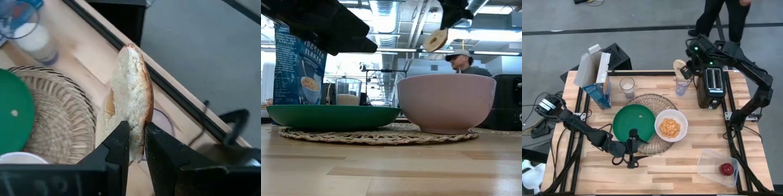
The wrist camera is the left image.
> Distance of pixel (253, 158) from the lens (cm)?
26.8 cm
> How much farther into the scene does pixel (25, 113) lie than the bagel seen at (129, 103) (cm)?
29.6 cm
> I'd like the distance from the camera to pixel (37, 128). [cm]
41.5 cm
